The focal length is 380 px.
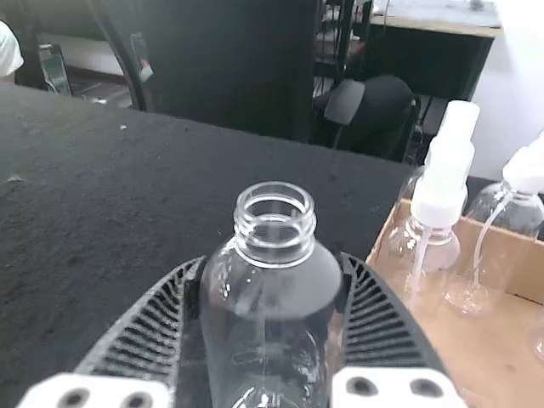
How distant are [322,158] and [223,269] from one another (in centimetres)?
30.5

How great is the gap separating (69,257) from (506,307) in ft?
1.03

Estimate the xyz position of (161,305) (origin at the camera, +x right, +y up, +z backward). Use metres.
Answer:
(-0.027, -0.027, -0.100)

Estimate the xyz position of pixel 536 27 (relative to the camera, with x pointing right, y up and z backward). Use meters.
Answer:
(0.908, 0.581, -1.289)

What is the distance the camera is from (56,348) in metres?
0.23

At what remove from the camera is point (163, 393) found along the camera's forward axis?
7.4 centimetres

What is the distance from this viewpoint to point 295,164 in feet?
1.28

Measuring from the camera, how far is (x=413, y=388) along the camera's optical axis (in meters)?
0.08

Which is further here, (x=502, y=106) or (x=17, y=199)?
(x=502, y=106)

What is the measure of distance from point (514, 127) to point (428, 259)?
157.0cm

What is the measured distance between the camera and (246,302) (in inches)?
4.13

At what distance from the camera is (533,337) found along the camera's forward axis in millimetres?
248

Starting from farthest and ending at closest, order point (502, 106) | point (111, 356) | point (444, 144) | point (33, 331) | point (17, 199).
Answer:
point (502, 106)
point (17, 199)
point (33, 331)
point (444, 144)
point (111, 356)

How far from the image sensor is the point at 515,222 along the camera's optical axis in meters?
0.24

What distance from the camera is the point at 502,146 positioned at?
152.8 centimetres

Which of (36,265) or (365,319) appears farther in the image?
(36,265)

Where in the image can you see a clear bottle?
(273, 212)
